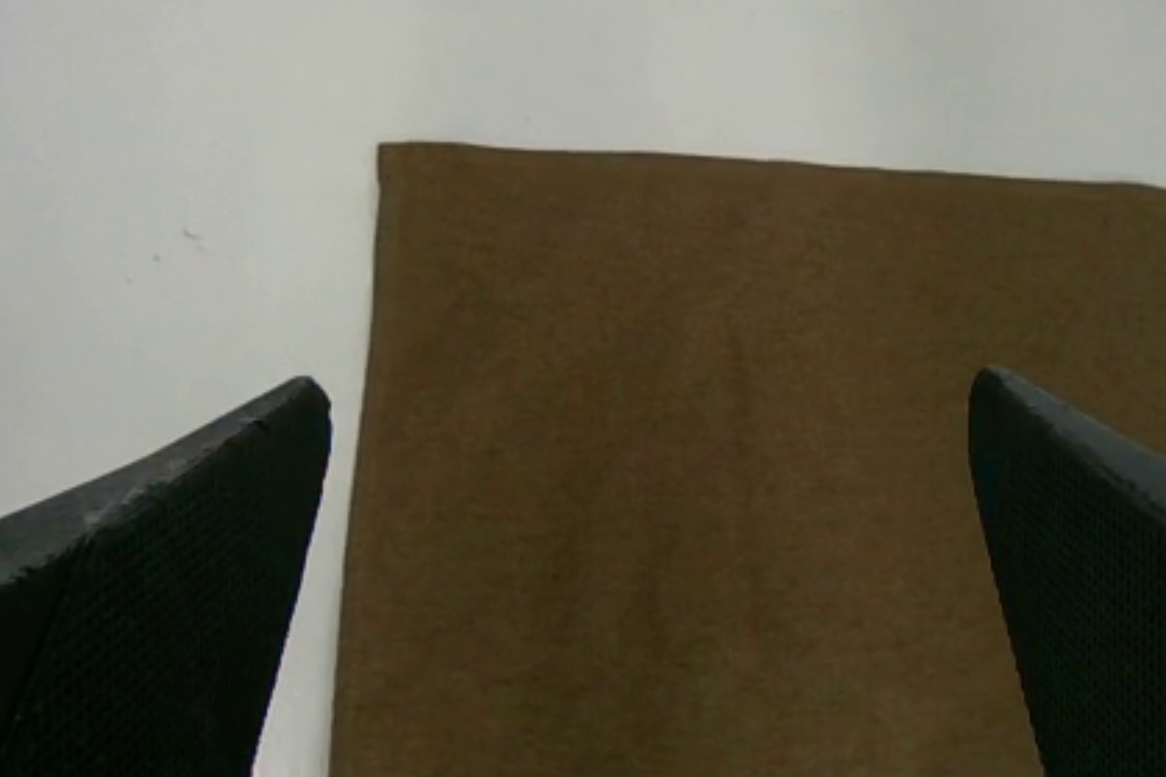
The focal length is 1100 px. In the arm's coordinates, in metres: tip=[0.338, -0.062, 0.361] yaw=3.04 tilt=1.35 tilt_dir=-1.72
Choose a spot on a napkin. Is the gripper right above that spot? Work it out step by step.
Napkin: at (775, 485)
Where the gripper would land: (466, 651)
Gap right in the picture ≈ 0.139 m
Gap up in the picture ≈ 0.076 m
Picture right, in the arm's axes = (cos(yaw), sin(yaw)) = (cos(3.04), sin(3.04)) = (-0.995, 0.101)
Picture up, in the arm's axes = (-sin(yaw), cos(yaw)) = (-0.101, -0.995)
Move = gap right · picture right + gap up · picture up = 0.139 · (-0.995, 0.101) + 0.076 · (-0.101, -0.995) = (-0.146, -0.062) m
Target = tip + move = (0.338, -0.062) + (-0.146, -0.062) = (0.192, -0.124) m
Length of the move = √((-0.146)² + (-0.062)²) = 0.159 m
Lined up (within 0.02 m)? 0.159 ≥ 0.02, so no
